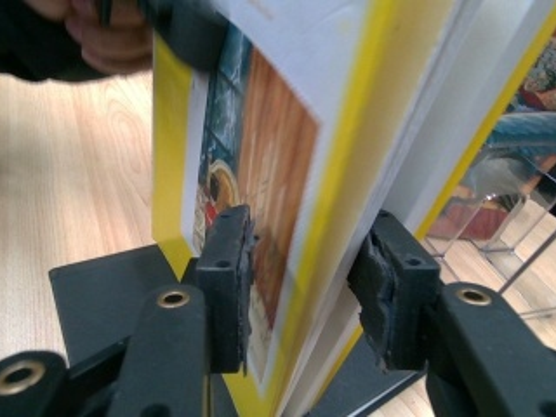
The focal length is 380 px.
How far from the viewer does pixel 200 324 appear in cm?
6.3

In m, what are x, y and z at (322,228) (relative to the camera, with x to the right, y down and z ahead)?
(0.012, 0.005, 0.101)

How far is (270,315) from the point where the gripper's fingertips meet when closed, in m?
0.040

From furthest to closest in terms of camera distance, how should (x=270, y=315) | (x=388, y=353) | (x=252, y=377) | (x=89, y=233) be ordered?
(x=89, y=233), (x=252, y=377), (x=270, y=315), (x=388, y=353)

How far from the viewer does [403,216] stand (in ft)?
0.304

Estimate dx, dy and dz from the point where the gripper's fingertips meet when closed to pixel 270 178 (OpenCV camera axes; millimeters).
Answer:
(-9, -16, 8)

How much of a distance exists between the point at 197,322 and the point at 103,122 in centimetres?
40.8

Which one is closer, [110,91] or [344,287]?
[344,287]

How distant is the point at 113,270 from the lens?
0.222 meters

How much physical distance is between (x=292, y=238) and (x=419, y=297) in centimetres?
4.9

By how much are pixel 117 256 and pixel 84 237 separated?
7.2 centimetres

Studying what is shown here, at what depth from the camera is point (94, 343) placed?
0.186m

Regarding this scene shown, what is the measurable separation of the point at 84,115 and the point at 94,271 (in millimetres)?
264

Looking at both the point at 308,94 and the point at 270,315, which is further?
the point at 270,315

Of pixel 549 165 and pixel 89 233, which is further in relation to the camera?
pixel 549 165

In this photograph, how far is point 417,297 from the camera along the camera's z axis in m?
0.073

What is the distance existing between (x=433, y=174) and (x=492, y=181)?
257 millimetres

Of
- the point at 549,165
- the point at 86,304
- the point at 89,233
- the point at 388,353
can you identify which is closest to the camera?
the point at 388,353

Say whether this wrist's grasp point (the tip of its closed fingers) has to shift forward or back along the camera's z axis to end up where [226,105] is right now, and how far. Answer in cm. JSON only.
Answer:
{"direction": "forward", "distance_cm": 2.5}

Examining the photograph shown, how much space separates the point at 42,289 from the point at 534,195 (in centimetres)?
41.1

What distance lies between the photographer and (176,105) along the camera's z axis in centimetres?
17.4

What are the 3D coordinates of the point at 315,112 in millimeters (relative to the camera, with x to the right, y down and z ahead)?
(10, -25, 99)

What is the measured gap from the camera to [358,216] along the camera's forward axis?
84 mm

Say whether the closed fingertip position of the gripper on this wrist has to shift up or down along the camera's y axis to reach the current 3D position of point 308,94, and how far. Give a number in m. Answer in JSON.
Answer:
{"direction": "up", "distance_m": 0.037}

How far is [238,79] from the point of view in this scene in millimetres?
128

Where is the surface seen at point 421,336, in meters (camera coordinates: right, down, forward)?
(0.028, 0.025, 0.076)

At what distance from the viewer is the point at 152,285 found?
0.219 m
